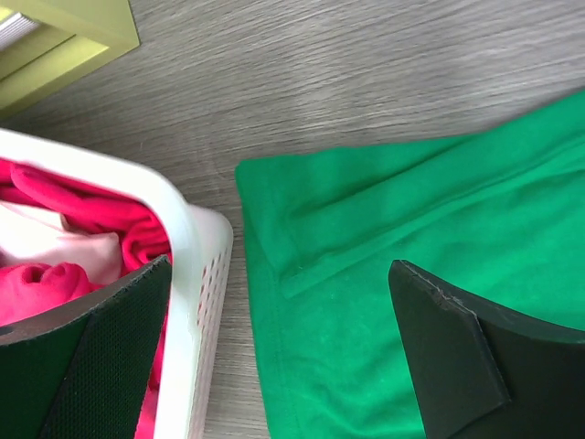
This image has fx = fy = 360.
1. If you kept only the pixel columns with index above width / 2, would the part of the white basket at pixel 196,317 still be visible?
No
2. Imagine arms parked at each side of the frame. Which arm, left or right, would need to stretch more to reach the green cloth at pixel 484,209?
Left
